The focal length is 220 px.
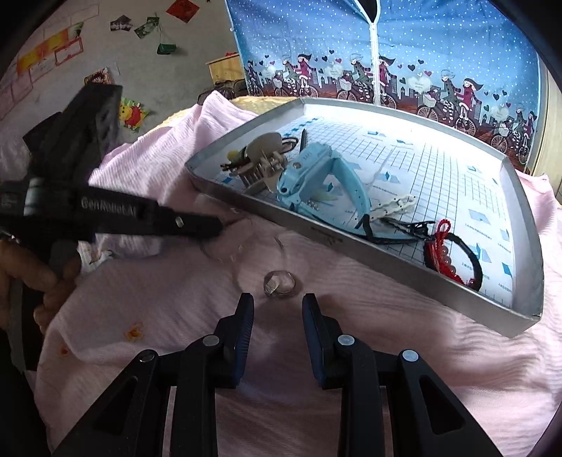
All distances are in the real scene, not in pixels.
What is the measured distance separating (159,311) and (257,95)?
1283mm

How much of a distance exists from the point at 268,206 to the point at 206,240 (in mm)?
57

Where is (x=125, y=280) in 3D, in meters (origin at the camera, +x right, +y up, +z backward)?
(-0.113, -0.026, -0.130)

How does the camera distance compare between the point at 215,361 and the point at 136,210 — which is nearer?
the point at 215,361

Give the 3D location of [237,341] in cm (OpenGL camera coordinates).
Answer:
(-1.6, -3.8, -7.9)

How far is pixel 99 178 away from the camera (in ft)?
0.760

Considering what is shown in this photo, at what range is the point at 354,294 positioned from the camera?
119 mm

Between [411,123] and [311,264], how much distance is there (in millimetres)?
260

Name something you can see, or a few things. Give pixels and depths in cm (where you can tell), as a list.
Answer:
- light blue watch [316,175]: 13.1 cm
- tray [351,246]: 12.2 cm
- rumpled pink blanket [293,404]: 8.0 cm
- white chain [393,205]
- small clear ring [279,284]
- red-and-black bracelet [452,253]

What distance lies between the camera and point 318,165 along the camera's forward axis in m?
0.129

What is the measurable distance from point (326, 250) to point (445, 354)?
0.103 m

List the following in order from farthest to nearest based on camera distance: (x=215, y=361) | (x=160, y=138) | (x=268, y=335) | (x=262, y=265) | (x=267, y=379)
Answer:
(x=160, y=138)
(x=262, y=265)
(x=268, y=335)
(x=267, y=379)
(x=215, y=361)

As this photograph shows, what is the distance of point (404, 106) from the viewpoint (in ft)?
2.042

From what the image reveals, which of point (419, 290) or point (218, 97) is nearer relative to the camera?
point (419, 290)

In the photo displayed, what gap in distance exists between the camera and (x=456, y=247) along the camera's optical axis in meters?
0.120

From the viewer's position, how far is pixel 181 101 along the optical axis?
1.665m

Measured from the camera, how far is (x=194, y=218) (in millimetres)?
147

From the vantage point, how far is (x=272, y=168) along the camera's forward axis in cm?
16.3
